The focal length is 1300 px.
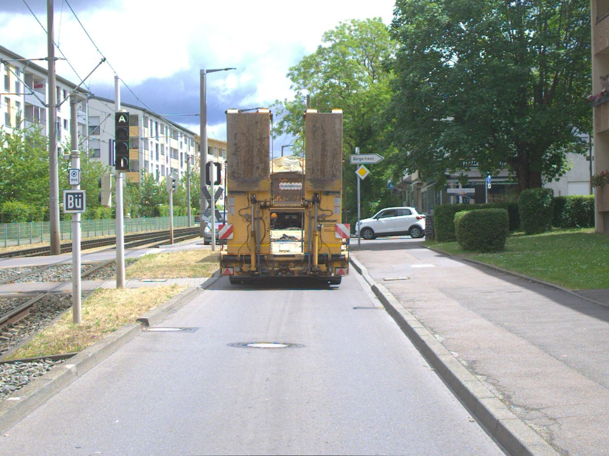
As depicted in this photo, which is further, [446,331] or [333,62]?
[333,62]

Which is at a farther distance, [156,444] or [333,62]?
[333,62]

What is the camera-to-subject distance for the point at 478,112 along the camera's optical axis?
158 ft

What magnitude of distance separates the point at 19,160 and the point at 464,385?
6995 cm

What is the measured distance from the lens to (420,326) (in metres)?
16.4

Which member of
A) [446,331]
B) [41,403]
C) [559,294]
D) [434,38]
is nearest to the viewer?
[41,403]

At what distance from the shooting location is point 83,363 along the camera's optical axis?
12.0 meters

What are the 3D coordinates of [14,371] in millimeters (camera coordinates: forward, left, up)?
(12336, 2750, -1348)

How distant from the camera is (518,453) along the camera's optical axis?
27.0ft

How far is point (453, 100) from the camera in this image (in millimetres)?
48720

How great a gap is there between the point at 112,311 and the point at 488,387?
374 inches

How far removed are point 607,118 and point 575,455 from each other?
130ft

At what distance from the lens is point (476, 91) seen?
5117 centimetres

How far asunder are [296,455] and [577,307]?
1070cm

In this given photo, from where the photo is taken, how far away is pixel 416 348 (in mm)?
14808

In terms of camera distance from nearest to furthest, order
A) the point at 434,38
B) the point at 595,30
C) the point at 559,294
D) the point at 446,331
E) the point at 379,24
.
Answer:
the point at 446,331 < the point at 559,294 < the point at 595,30 < the point at 434,38 < the point at 379,24

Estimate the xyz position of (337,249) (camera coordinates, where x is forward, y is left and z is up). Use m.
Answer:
(24.92, -0.63, -0.41)

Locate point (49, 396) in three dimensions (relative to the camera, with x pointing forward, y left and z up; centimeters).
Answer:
(1002, 197, -129)

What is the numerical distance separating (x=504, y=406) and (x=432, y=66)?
132 feet

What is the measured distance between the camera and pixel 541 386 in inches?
416

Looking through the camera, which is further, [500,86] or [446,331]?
[500,86]

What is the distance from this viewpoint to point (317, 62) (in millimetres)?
74570

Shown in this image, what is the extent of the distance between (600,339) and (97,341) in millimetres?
5419
